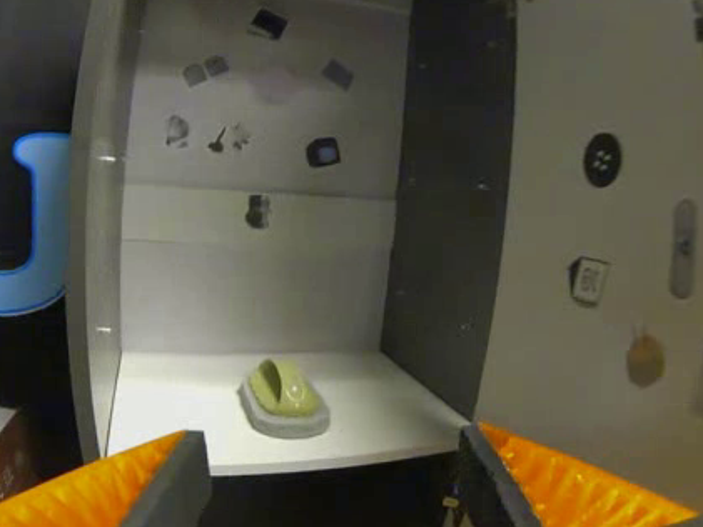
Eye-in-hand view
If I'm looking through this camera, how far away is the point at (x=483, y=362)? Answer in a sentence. The distance between the lens and the point at (x=483, y=362) is 53.4 centimetres.
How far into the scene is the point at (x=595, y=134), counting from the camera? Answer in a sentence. The z-distance from the camera to the point at (x=595, y=134) is 36.1 centimetres.
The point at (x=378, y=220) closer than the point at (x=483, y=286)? no
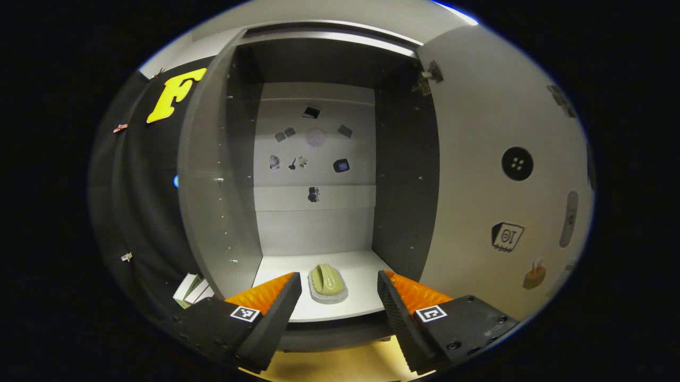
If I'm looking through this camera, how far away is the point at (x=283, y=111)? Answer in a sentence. The distance between the lens and the point at (x=283, y=111) is 43.4 centimetres.
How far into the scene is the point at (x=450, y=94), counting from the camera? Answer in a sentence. The z-distance from the camera to the point at (x=450, y=94) is 18.0 centimetres.
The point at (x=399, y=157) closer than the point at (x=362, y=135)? yes
